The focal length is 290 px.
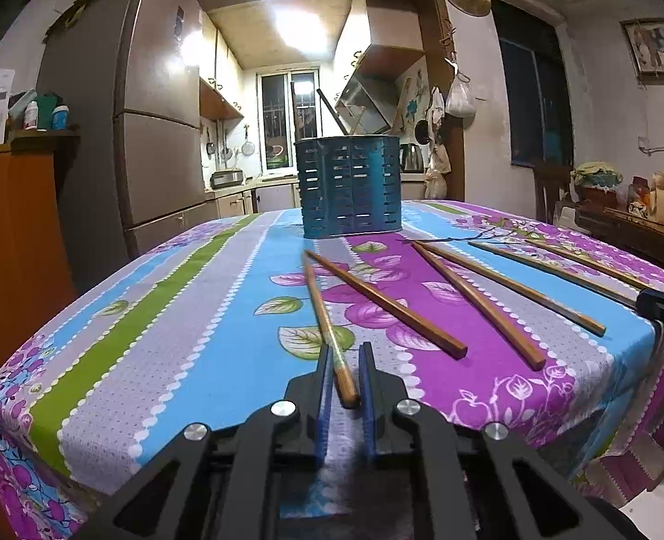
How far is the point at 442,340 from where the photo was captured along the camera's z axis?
0.135 meters

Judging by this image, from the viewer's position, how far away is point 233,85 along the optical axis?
7.786 ft

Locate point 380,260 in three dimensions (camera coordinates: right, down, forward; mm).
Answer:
(48, -10, 279)

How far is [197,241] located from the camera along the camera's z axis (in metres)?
0.490

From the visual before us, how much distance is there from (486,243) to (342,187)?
202 mm

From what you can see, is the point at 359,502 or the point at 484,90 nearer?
the point at 359,502

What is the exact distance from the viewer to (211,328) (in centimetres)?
17.5

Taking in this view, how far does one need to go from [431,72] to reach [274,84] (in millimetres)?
2421

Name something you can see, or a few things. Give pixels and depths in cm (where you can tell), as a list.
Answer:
- flowered tablecloth (183,327): 17.9 cm
- blue slotted utensil holder (351,185): 37.4 cm
- side shelf (647,229)

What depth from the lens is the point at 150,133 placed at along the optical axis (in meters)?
0.697

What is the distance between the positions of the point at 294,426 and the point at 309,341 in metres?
0.080

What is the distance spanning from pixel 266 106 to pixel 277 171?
0.879 m

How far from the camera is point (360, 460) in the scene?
80 mm

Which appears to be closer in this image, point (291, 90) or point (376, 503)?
point (376, 503)

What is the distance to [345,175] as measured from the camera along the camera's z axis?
0.369 meters

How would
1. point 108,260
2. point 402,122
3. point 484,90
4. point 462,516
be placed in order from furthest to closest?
point 402,122 > point 484,90 > point 108,260 > point 462,516

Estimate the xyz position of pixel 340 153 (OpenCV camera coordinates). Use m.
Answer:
(0.010, -0.156, 0.360)

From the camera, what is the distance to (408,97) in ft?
6.036
